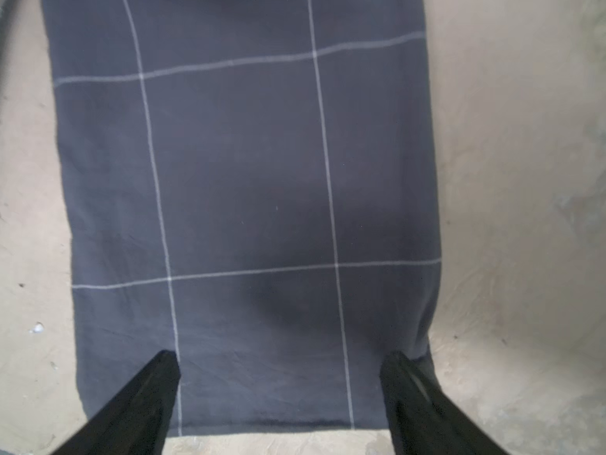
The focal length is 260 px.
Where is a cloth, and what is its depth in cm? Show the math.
Location: (246, 147)
Endpoints: (68, 215), (437, 195)
Size in the image = √((437 − 68)² + (215 − 195)²) = 370 px
Actual size ≈ 20.6 cm
Depth = focal length × actual size / size in the image = 260 × 20.6 / 370 = 14.5 cm
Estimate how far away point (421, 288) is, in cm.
14.9
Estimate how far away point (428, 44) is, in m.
0.137
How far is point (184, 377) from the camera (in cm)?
15.5
